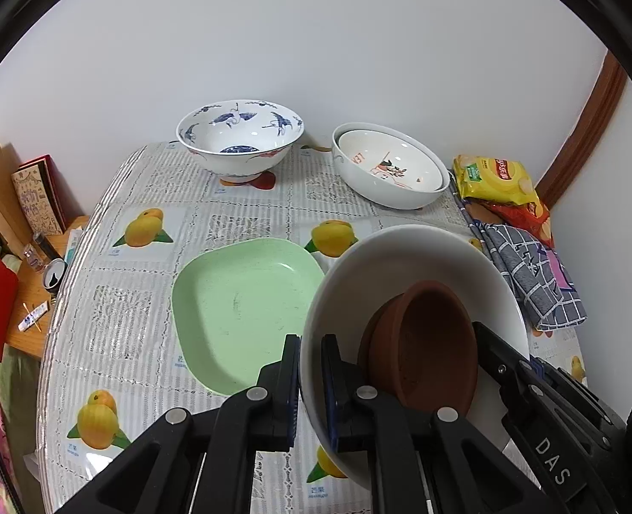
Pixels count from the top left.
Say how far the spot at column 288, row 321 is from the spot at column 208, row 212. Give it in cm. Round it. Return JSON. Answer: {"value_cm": 18}
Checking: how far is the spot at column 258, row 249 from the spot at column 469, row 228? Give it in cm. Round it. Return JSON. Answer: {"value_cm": 37}
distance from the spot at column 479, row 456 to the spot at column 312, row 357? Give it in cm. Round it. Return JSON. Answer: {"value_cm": 7}
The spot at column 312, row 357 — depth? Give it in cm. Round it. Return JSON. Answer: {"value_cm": 9}
